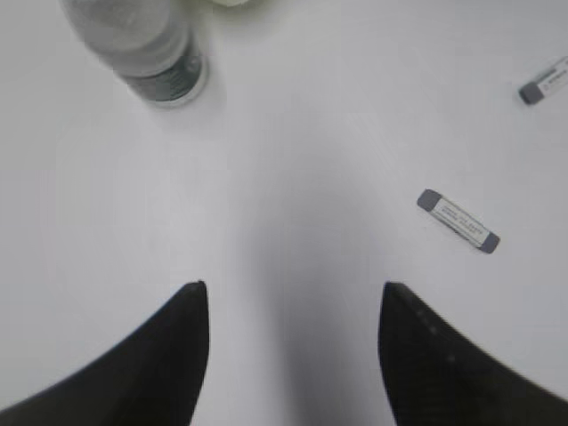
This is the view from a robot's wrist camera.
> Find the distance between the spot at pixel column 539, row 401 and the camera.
Approx. 68 mm.
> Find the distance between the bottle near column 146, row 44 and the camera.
Approx. 226 mm.
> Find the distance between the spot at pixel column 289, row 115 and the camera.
Approx. 336 mm.
